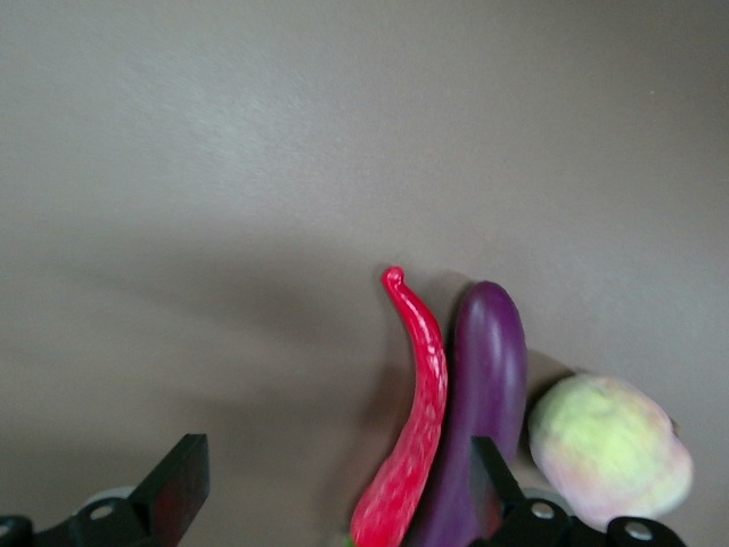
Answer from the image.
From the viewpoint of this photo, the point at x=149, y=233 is 0.214 m away.
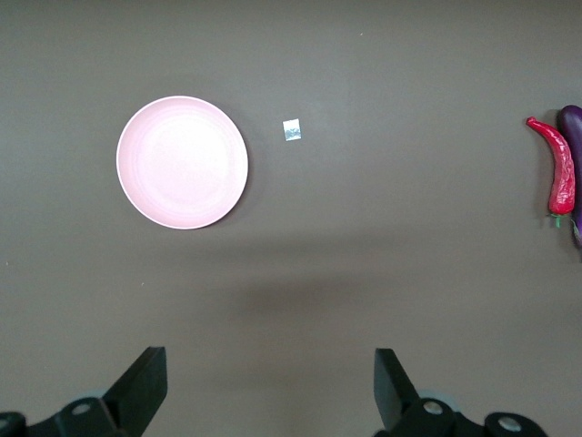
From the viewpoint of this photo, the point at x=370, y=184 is 0.558 m away.
